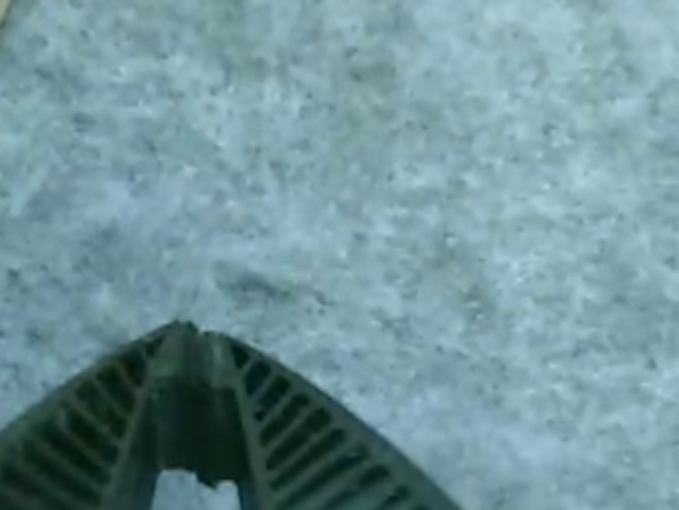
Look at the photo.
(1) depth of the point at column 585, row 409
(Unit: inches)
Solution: The depth of the point at column 585, row 409 is 6.1 inches.
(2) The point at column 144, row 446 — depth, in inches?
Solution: The estimated depth of the point at column 144, row 446 from the camera is 4.2 inches.
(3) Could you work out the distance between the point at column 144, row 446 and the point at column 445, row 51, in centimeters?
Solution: The direct distance between the point at column 144, row 446 and the point at column 445, row 51 works out to 8.5 centimeters.
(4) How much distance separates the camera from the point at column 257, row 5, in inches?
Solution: From the lens, the point at column 257, row 5 is about 5.8 inches away.
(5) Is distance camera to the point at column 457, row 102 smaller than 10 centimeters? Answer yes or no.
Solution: No.
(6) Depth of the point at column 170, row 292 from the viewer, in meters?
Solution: The camera is separated from the point at column 170, row 292 by 0.140 meters.
